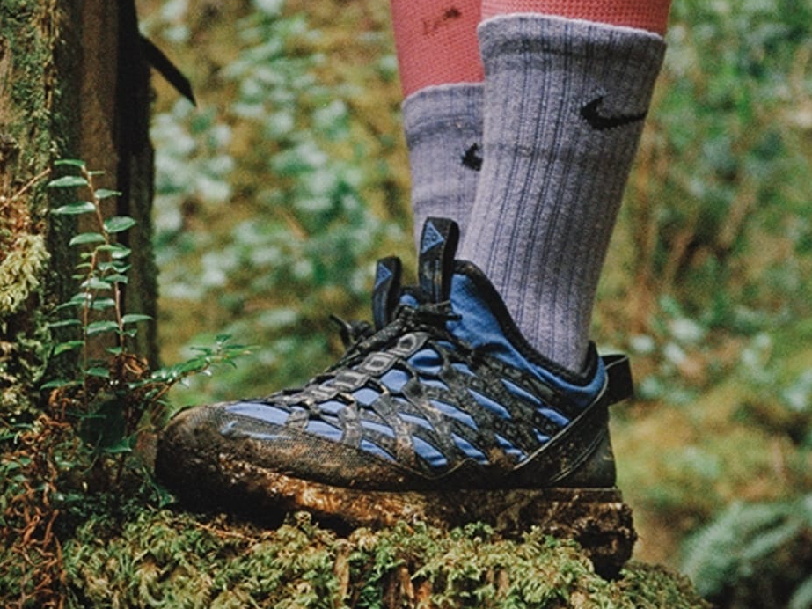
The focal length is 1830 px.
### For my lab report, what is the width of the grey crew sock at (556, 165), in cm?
8.6 cm

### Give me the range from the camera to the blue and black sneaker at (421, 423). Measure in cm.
103.5 cm

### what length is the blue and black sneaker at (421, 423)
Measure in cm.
27.1 cm

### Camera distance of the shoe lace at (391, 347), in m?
1.088 m

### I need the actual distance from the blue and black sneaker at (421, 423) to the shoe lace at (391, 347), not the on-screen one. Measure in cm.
6.7 cm

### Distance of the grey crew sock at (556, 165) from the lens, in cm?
110.1 cm

